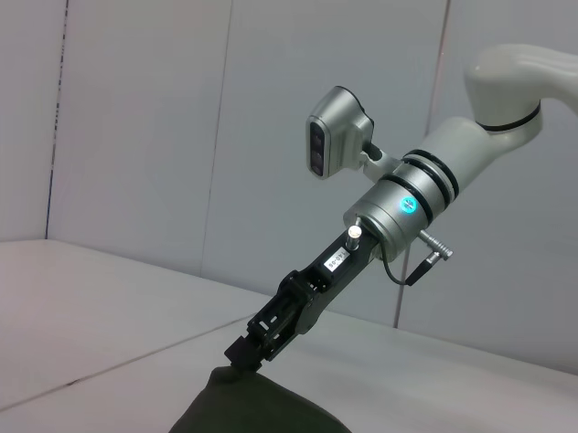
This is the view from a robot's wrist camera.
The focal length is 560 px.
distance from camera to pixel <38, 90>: 103.4 cm
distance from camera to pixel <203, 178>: 94.7 cm
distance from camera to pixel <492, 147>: 49.2 cm
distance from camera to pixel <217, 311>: 78.1 cm
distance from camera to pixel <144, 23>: 98.4 cm
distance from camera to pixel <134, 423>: 46.0 cm
